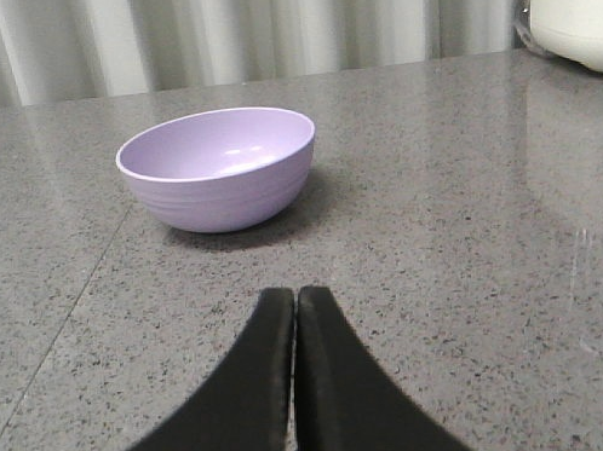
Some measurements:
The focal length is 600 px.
the bowl distance along gripper axis = 0.34 meters
the bowl lateral side = left
